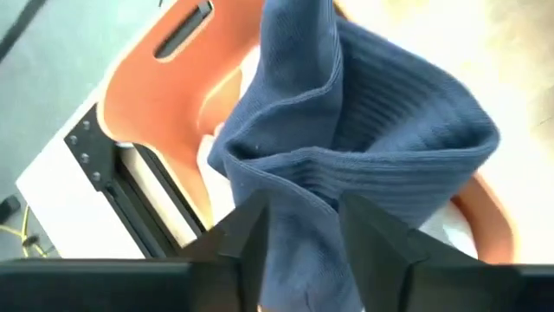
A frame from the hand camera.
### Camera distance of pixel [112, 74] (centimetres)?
Relative to the camera, pixel [112, 74] sits at a depth of 16cm.

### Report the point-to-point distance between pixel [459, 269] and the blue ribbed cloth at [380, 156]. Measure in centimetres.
The straight-line distance between pixel [459, 269] and the blue ribbed cloth at [380, 156] is 6cm.

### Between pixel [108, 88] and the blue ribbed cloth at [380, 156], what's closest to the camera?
In this photo, of pixel [108, 88] and the blue ribbed cloth at [380, 156], the one closer to the camera is the blue ribbed cloth at [380, 156].

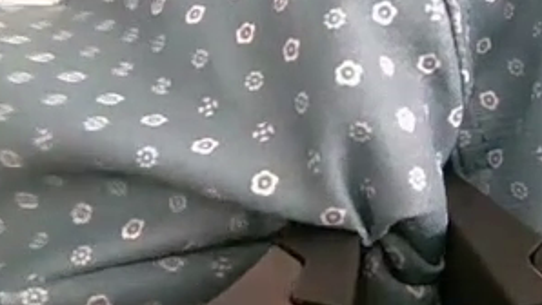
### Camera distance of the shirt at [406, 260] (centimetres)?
Relative to the camera, the shirt at [406, 260] sits at a depth of 8cm.

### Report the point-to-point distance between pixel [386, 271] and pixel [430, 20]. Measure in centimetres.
The straight-line distance between pixel [386, 271] and pixel [430, 20] is 4cm.

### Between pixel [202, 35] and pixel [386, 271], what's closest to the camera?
In this photo, of pixel [202, 35] and pixel [386, 271], the one closer to the camera is pixel [386, 271].

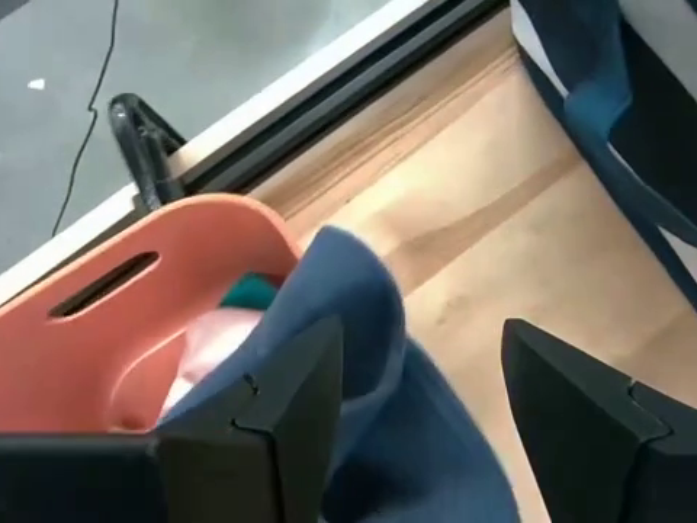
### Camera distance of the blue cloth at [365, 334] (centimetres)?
Relative to the camera, the blue cloth at [365, 334] sits at a depth of 11cm.

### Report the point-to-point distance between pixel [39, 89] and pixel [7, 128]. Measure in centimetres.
The straight-line distance between pixel [39, 89] and pixel [7, 128] is 14cm.

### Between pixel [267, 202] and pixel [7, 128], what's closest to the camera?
In this photo, of pixel [267, 202] and pixel [7, 128], the one closer to the camera is pixel [267, 202].

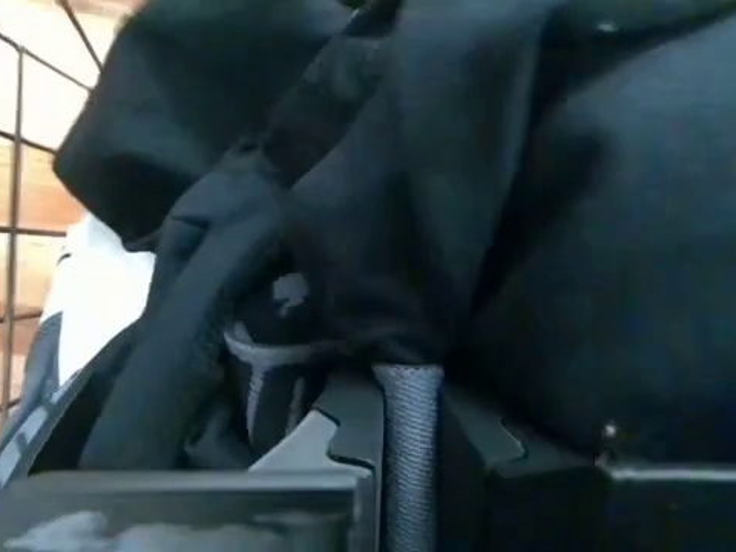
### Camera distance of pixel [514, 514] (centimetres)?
Relative to the camera, pixel [514, 514] sits at a depth of 5cm.

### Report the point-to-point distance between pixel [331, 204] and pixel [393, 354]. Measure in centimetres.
The straight-line distance between pixel [331, 204] and pixel [393, 354] is 3cm.

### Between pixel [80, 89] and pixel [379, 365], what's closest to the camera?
In this photo, of pixel [80, 89] and pixel [379, 365], the one closer to the camera is pixel [379, 365].

